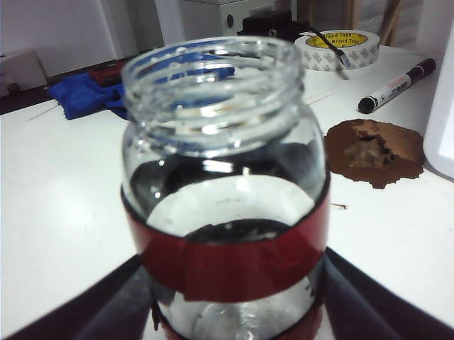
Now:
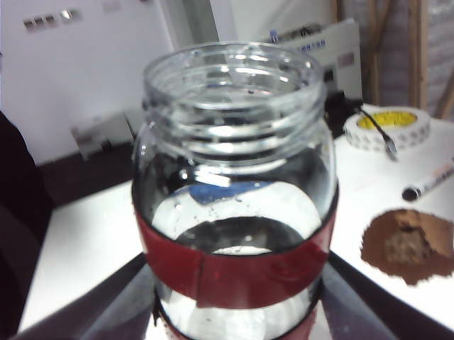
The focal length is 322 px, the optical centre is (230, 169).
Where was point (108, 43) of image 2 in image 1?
out of view
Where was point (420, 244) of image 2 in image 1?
[379, 151]
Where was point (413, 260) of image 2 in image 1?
[375, 165]
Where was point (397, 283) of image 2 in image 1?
[363, 187]
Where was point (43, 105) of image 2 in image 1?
out of view
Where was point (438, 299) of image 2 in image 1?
[409, 200]
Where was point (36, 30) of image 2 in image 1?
out of view
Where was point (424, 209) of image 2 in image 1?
[381, 118]
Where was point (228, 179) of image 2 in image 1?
moved
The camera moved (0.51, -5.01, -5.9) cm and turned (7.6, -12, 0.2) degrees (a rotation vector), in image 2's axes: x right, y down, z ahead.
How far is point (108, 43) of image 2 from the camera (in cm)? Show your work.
Match in image 1: out of view, so can't triangulate
Depth by eye: about 321.4 cm
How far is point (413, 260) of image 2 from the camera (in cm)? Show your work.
Match in image 1: (375, 165)
Lens distortion: small
Without the rotation = (375, 165) rotated by (-7.6, 12, -0.2) degrees = (468, 210)
Shift in x = 468 - 413 = 55 px
Pixels from centre = 468 - 230 = 238 px
Depth = (focal length * move right - pixels from centre * move ahead) / shift = (322 * 0.51 - 238 * (-5.9)) / 55 = (164.22 - (-1404.2)) / 55 = 1568.42 / 55 = 28.5 cm
